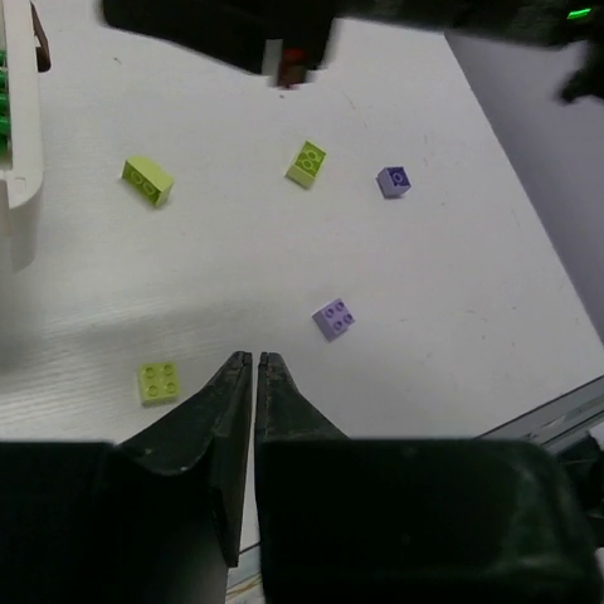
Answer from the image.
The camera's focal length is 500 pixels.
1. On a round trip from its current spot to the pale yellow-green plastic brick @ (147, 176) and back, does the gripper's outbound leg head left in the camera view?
Yes
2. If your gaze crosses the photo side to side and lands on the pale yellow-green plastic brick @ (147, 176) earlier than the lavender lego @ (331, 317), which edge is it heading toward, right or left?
Right
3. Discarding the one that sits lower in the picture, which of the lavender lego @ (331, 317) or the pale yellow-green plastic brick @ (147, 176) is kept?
The pale yellow-green plastic brick
